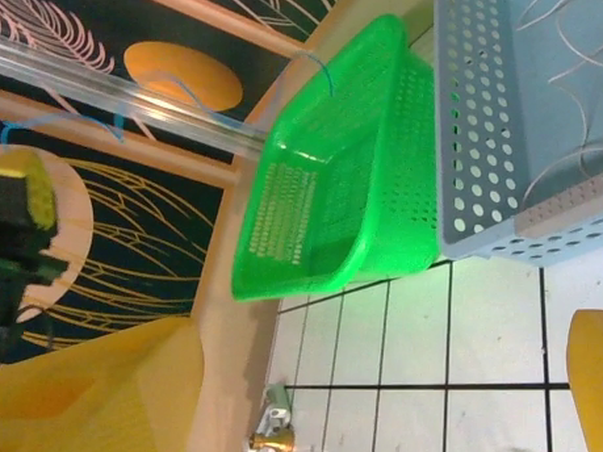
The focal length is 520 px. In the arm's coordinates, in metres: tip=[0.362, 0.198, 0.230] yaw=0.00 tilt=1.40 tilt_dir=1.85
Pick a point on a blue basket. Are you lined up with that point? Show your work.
Blue basket: at (476, 92)
Going straight down, the gripper lands: right of the image
Offset right in the image ≈ -0.099 m
Offset up in the image ≈ 0.272 m
Image right, in the arm's axes = (cos(yaw), sin(yaw)) = (cos(0.00), sin(0.00)) = (1.000, 0.000)
Image up, in the arm's axes = (-sin(yaw), cos(yaw)) = (0.000, 1.000)
Move = offset right × image right + offset up × image up = -0.099 × (1.000, 0.000) + 0.272 × (0.000, 1.000) = (-0.099, 0.272) m
Goal = tip + move = (0.362, 0.198) + (-0.099, 0.272) = (0.263, 0.470) m
Distance to move = √((-0.099)² + 0.272²) = 0.289 m
Lined up (within 0.02 m)? 0.289 ≥ 0.02, so no
